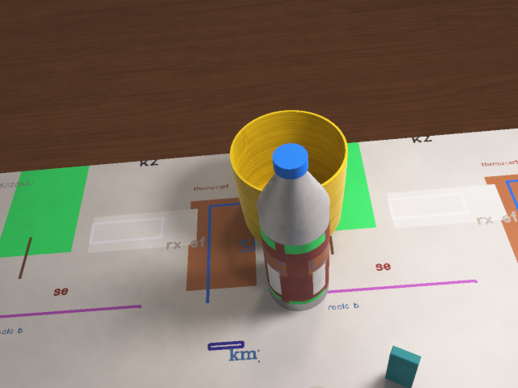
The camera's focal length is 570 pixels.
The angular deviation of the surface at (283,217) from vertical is 27°.
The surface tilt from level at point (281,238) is 90°.
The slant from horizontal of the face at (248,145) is 88°.
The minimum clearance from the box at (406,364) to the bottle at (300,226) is 99 millimeters.
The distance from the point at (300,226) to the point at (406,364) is 159 millimeters.
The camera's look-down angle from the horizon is 50°.
